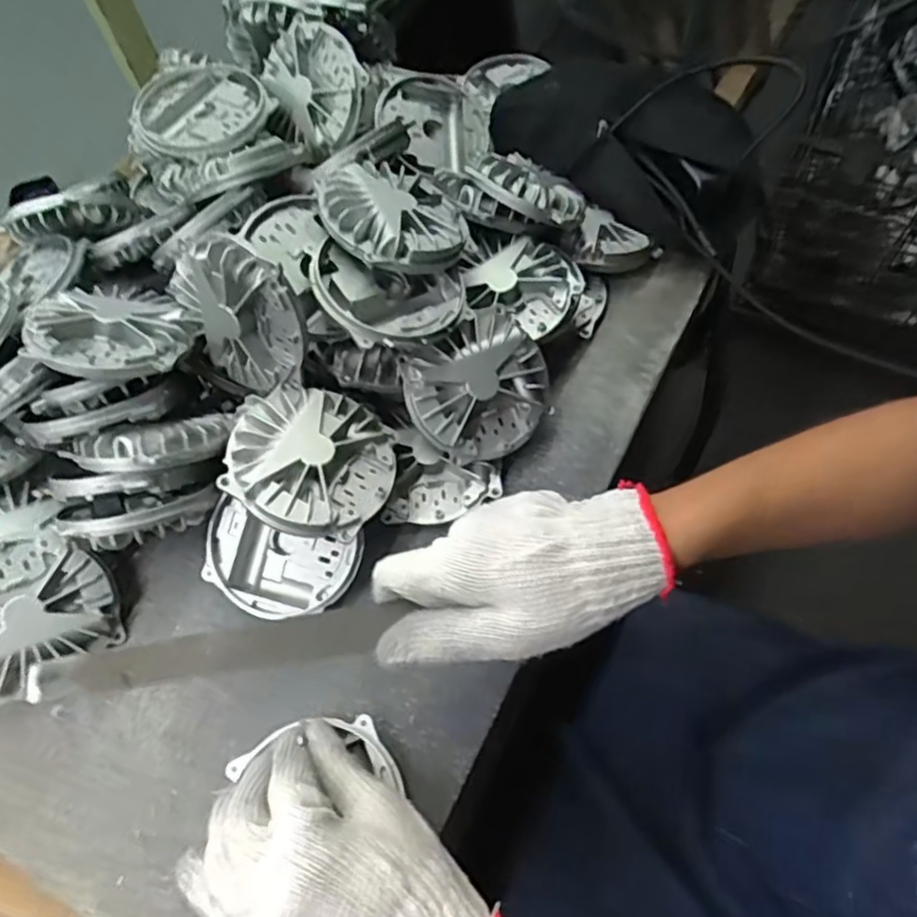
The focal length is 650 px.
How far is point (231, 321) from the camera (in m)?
0.437
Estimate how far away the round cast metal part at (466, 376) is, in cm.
48.8
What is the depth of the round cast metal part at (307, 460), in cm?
44.3
